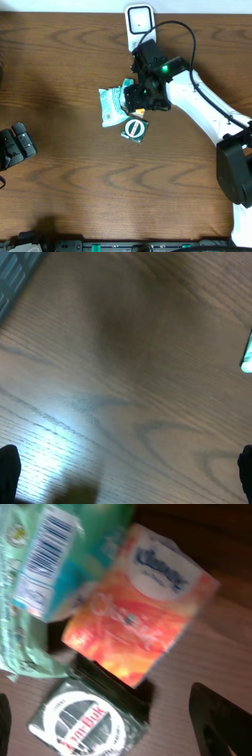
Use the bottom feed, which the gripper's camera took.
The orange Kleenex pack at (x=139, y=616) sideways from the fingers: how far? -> right by 0.024 m
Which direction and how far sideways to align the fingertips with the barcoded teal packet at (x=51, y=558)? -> left by 0.018 m
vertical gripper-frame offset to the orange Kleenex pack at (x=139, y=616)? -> up by 0.023 m
